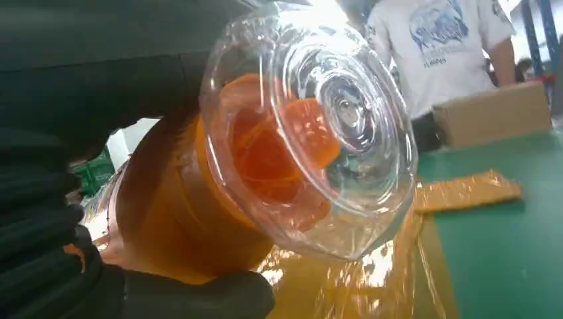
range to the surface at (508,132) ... 70 cm
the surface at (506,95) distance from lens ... 70 cm
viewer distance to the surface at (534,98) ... 67 cm
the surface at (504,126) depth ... 71 cm
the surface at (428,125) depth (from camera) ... 88 cm
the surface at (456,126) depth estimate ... 76 cm
